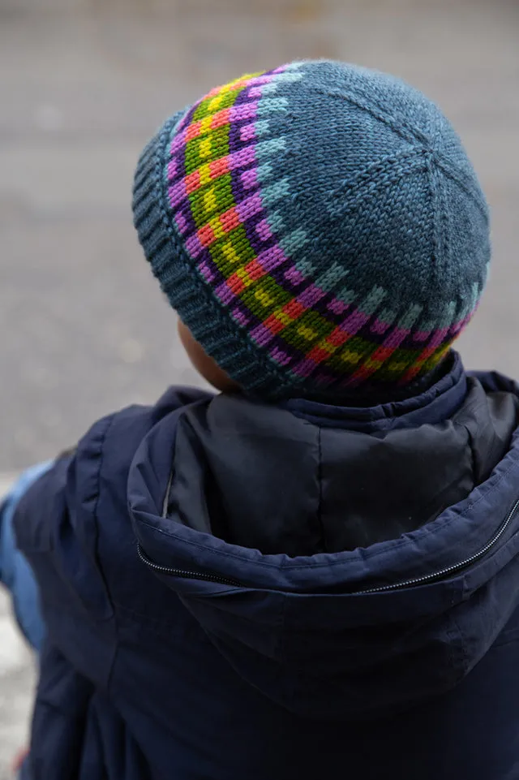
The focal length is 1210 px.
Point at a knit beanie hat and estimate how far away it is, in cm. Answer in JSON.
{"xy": [315, 229], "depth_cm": 58.0}
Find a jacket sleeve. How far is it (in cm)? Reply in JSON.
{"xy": [70, 557], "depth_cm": 64.8}
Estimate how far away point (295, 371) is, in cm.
61.7
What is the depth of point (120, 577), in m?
0.626
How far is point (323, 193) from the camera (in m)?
0.580
